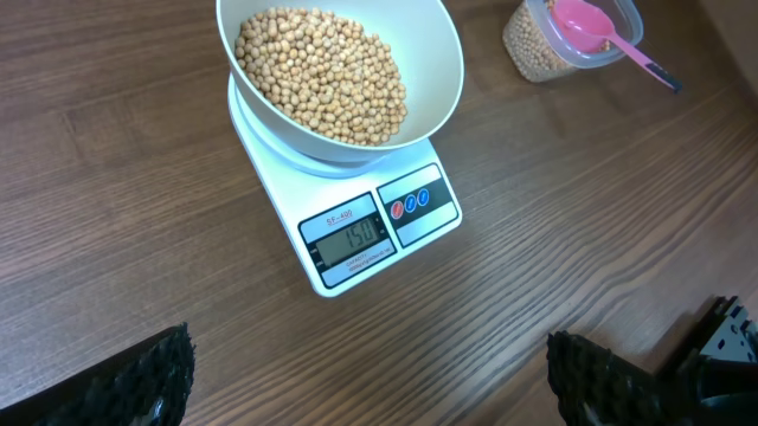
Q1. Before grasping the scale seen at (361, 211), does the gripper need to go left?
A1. yes

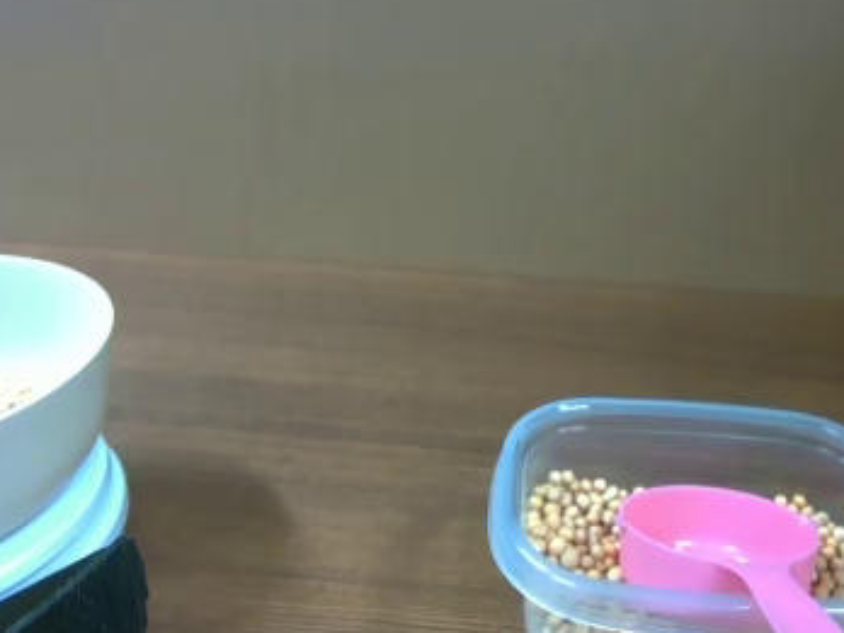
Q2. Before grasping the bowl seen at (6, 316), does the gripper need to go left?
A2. yes

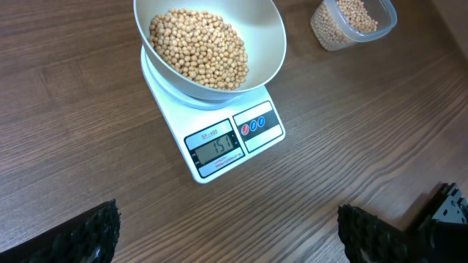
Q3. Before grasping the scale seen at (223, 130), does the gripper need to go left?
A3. yes

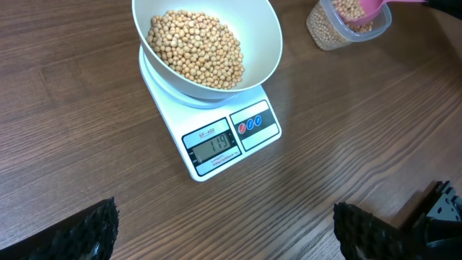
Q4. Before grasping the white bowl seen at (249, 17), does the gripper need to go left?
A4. no

